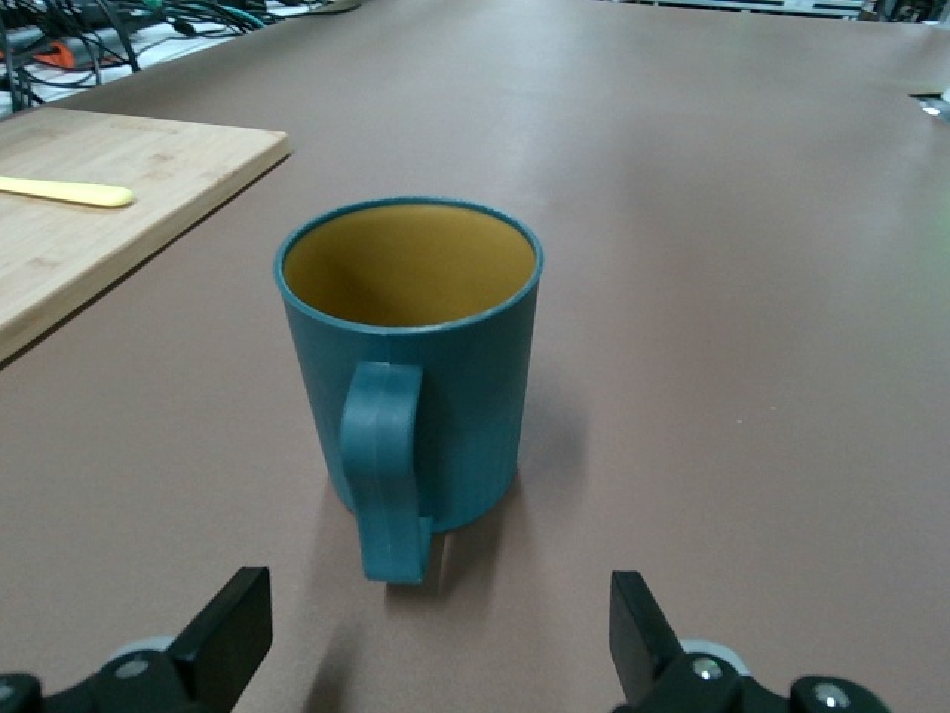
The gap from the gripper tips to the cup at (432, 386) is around 5.6 centimetres.
